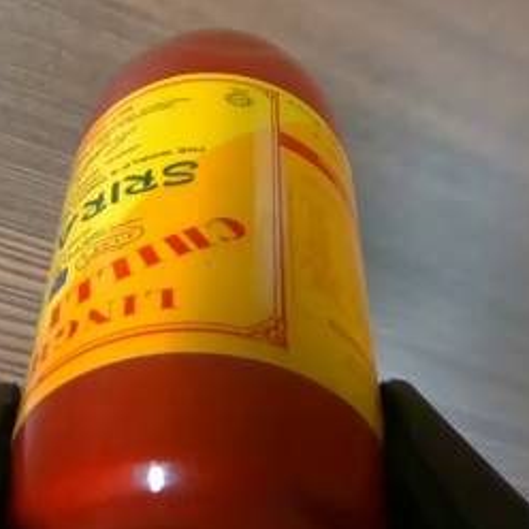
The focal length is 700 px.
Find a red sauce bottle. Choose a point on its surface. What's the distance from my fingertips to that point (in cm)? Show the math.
Where the fingertips would meet: pixel (194, 421), depth ≈ 9.5 cm
Red sauce bottle: pixel (201, 431), depth ≈ 7.6 cm
Forward = object depth - fingertip depth = 7.6 - 9.5 = -1.9 cm
Right of the fingertips ≈ 0.1 cm
Down from the fingertips ≈ -0.6 cm
Total distance = √(forward² + right² + down²) = √((-1.9)² + 0.1² + (-0.6)²) = 2.0 cm
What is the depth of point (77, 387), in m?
0.083
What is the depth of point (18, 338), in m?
0.370
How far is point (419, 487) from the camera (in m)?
0.065
